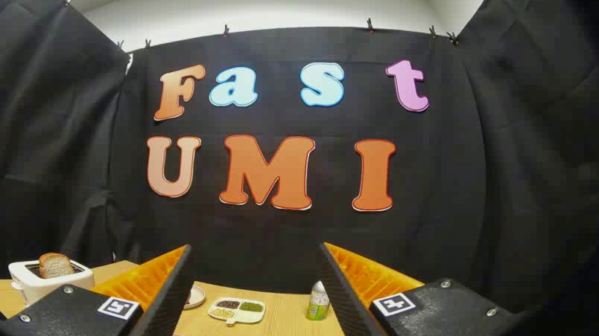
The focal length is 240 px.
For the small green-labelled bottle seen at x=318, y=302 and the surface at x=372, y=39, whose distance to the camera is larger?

the surface at x=372, y=39

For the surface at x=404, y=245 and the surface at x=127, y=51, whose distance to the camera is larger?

the surface at x=127, y=51

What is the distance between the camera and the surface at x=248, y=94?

1033mm

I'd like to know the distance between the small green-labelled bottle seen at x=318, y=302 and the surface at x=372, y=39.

1268mm

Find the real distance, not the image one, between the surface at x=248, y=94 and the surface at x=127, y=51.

1299mm

